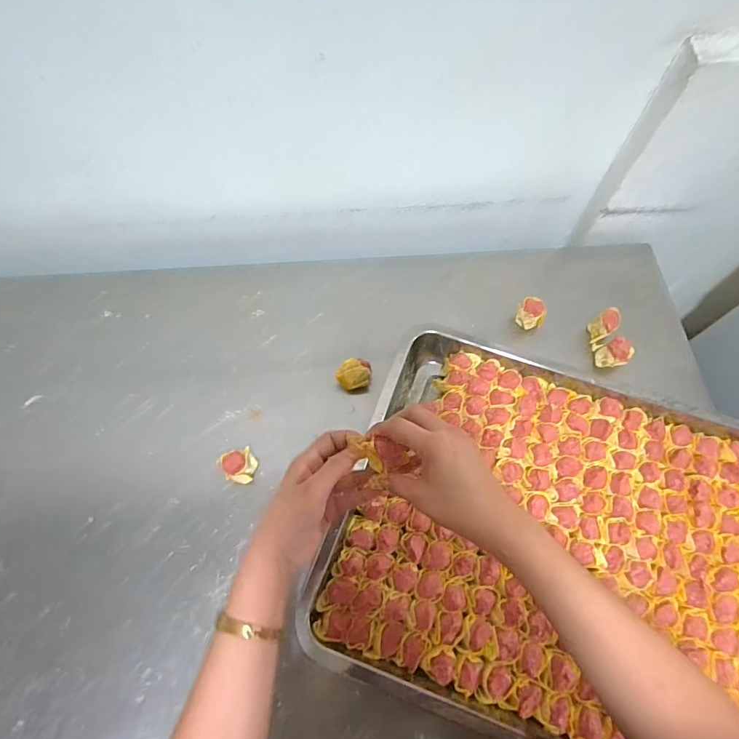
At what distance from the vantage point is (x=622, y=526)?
45.9cm

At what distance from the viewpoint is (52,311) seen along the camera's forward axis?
0.60m

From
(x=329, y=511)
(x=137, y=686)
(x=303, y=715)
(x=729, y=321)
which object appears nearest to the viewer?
(x=329, y=511)

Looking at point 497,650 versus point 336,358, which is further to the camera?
point 336,358

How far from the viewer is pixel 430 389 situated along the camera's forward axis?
0.56m

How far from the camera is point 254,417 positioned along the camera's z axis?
0.55m

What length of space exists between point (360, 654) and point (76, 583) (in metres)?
0.32

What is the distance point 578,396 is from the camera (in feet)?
1.72

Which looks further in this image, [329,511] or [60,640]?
[60,640]

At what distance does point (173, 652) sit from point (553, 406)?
1.646 feet

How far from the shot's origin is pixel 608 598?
0.28 m

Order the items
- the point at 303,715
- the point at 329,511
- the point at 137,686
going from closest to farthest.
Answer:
the point at 329,511, the point at 137,686, the point at 303,715

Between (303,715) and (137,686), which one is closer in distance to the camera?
(137,686)

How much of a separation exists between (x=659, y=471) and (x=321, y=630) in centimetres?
41.0

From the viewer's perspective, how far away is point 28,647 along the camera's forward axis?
0.44 metres

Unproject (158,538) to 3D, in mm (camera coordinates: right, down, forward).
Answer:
(-239, 192, 484)

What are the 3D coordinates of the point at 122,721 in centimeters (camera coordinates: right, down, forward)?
(-24.5, 34.9, 41.5)

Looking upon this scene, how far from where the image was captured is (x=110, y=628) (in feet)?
1.48

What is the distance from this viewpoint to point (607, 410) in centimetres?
51.1

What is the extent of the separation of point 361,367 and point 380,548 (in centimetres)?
21.8

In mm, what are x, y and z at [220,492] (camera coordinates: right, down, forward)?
(-176, 146, 503)

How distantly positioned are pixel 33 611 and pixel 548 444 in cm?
59.7

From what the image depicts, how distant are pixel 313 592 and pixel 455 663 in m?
0.15
